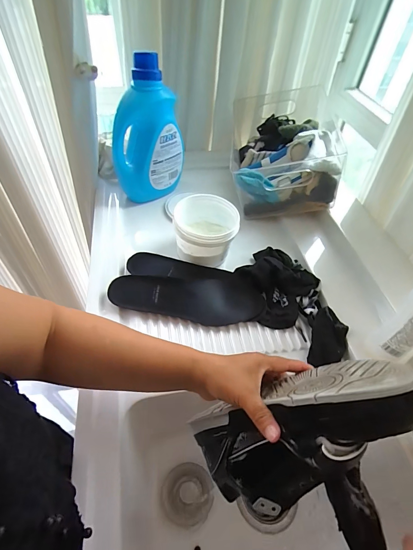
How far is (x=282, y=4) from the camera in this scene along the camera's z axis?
24.73 inches

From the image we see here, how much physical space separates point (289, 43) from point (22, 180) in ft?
2.343

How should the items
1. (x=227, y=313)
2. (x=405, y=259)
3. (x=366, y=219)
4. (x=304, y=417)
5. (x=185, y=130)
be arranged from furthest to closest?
(x=185, y=130) → (x=366, y=219) → (x=405, y=259) → (x=227, y=313) → (x=304, y=417)

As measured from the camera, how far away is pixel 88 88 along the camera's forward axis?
0.623m

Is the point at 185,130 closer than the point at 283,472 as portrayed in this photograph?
No

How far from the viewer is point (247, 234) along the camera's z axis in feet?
2.524

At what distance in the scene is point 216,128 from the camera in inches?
36.31

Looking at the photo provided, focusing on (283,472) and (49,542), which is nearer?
(49,542)

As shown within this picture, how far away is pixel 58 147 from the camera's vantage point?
68.6 centimetres

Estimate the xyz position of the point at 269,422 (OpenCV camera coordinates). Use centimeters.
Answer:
(6.5, 15.4, 31.7)

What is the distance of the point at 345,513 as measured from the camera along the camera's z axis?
0.993 ft

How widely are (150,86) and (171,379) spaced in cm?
55.2

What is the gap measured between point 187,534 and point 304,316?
1.359ft

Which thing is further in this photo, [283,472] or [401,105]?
[401,105]

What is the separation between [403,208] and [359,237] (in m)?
0.129

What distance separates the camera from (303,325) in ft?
1.844

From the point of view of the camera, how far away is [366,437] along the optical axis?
0.273 m

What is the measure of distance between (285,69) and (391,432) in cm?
81.6

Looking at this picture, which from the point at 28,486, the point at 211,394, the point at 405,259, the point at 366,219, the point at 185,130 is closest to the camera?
the point at 28,486

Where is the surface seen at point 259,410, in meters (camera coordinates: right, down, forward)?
(0.056, 0.145, 0.325)

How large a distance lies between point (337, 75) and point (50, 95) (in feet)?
2.590

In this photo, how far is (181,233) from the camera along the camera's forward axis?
55.7 cm

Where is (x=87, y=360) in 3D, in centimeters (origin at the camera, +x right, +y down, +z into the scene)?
(-14.0, 10.0, 35.6)
